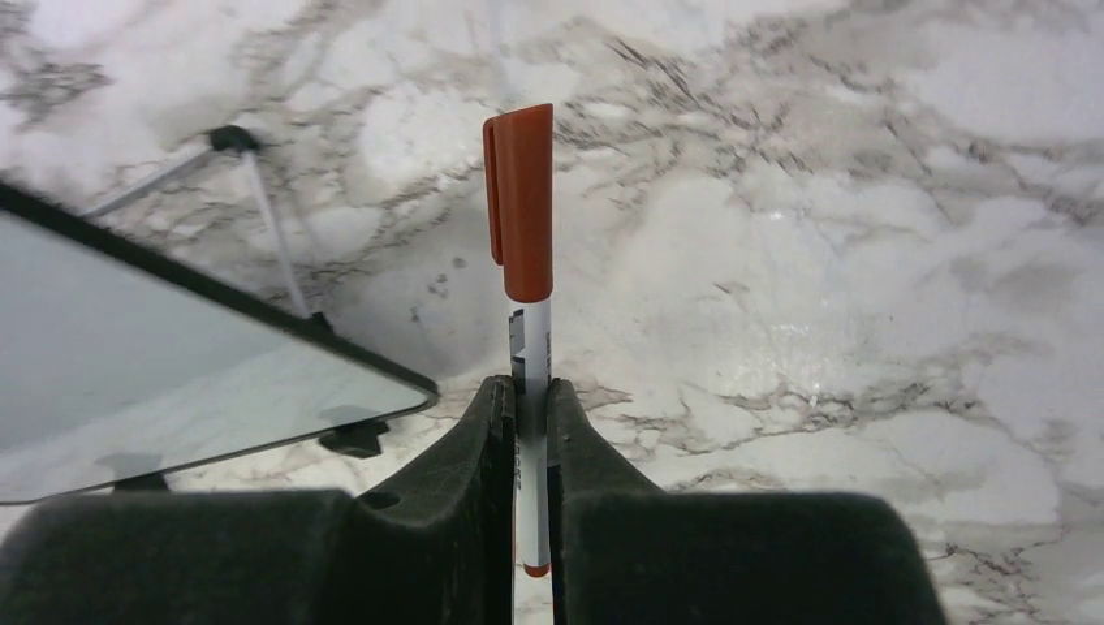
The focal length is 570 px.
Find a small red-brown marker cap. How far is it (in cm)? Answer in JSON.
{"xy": [516, 130], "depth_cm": 10.8}
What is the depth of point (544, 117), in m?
0.11
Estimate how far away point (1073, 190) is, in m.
0.21
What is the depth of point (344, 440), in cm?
26.7
